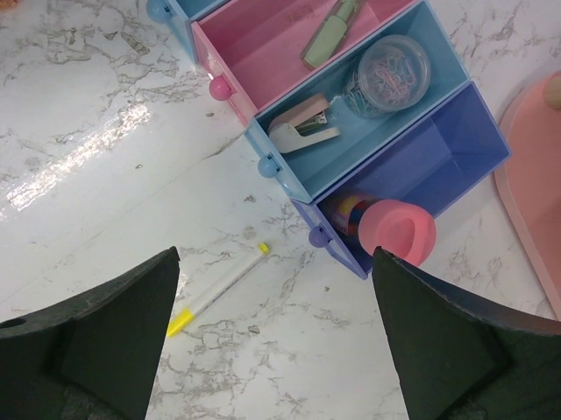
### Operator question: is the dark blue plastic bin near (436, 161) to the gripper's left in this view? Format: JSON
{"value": false}

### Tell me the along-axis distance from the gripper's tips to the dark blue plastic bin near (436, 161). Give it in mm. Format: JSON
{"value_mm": 182}

